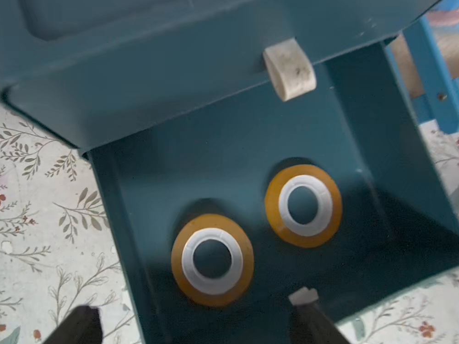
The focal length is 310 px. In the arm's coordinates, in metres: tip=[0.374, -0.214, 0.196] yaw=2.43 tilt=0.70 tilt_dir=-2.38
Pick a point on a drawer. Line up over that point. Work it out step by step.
Drawer: pixel (380, 179)
Going straight down, the gripper lands at: (188, 266)
Gap right in the picture ≈ 0.138 m
Gap up in the picture ≈ 0.056 m
Picture right, in the arm's axes = (cos(yaw), sin(yaw)) = (cos(2.43), sin(2.43)) = (-0.757, 0.653)
Picture up, in the arm's axes = (-sin(yaw), cos(yaw)) = (-0.653, -0.757)
Move = gap right · picture right + gap up · picture up = 0.138 · (-0.757, 0.653) + 0.056 · (-0.653, -0.757) = (-0.141, 0.048) m
Target = tip + move = (0.374, -0.214) + (-0.141, 0.048) = (0.233, -0.166) m
Length of the move = √((-0.141)² + 0.048²) = 0.149 m
Lined up before the move (within 0.02 m)? 0.149 ≥ 0.02, so no
